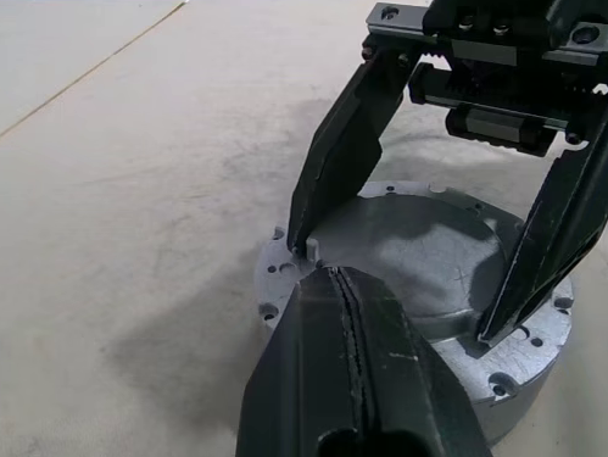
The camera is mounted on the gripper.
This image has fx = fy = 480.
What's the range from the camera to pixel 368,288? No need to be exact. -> About 8 cm
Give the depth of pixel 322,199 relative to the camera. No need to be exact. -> About 15 cm
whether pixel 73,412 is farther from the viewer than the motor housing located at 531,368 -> Yes
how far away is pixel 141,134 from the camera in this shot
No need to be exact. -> About 28 cm
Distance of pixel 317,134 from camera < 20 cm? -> Yes
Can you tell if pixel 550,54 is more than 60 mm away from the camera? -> Yes
